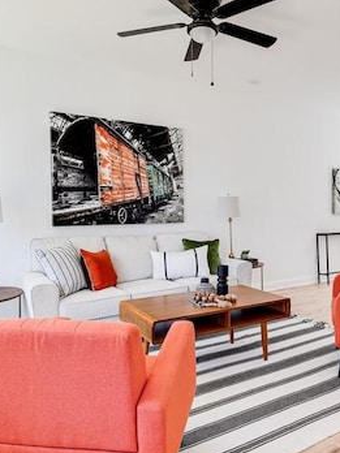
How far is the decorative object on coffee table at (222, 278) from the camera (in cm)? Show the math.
Opposite edges: (222, 264), (222, 295)
Actual size ~ 24.8 cm
Apparent size = 295 - 264 = 31 px
Focal length ~ 390 px
Depth = focal length * actual size / apparent size = 390 * 24.8 / 31 = 312.0 cm
